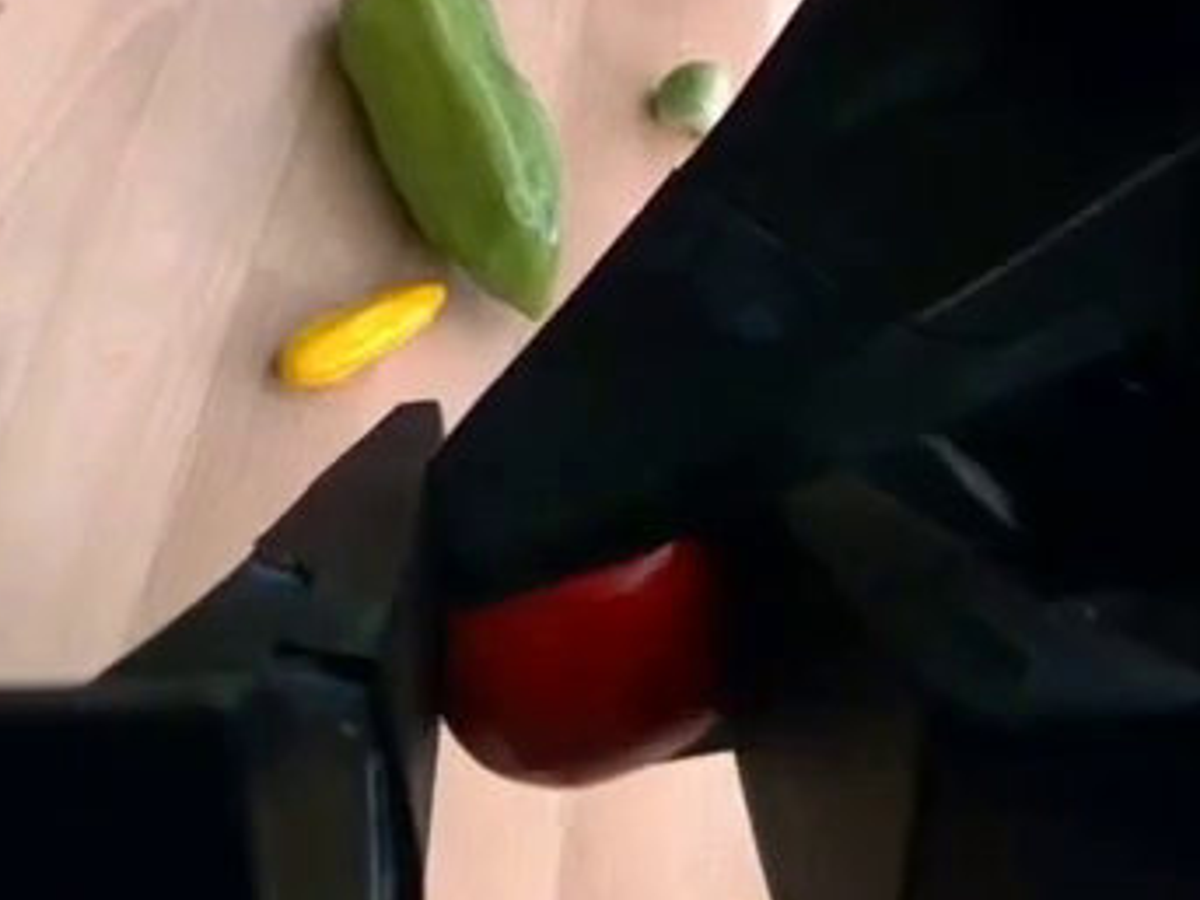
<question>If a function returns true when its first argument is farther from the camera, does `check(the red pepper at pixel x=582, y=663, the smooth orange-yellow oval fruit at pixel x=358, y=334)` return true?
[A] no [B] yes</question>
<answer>A</answer>
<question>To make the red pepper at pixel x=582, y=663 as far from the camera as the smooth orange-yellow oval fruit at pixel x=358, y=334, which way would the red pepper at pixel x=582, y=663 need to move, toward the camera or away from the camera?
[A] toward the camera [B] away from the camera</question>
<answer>B</answer>
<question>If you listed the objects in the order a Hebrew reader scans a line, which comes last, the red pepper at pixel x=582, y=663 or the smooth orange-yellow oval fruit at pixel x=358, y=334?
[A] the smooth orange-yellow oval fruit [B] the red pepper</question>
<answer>A</answer>
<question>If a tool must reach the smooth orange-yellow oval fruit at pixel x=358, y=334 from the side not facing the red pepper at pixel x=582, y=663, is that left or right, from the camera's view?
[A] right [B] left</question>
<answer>B</answer>
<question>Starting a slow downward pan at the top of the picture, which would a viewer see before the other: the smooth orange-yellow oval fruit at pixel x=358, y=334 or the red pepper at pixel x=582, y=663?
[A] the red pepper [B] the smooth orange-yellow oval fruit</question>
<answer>B</answer>
